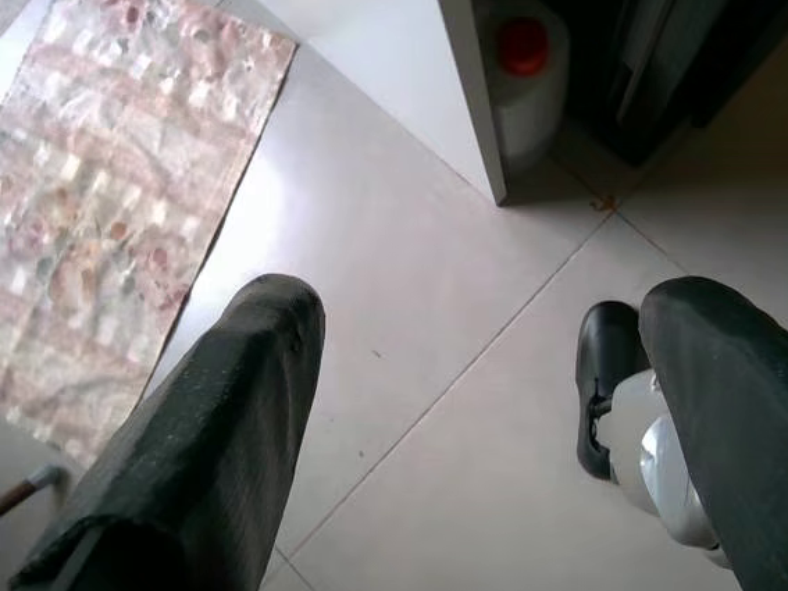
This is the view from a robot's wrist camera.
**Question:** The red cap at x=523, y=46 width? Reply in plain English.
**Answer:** Looks like 41 mm.

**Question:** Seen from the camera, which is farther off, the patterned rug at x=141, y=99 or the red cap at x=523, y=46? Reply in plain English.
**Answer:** The patterned rug, it's more distant.

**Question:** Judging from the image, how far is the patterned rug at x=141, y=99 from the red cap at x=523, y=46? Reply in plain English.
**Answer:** Looks like 578 mm.

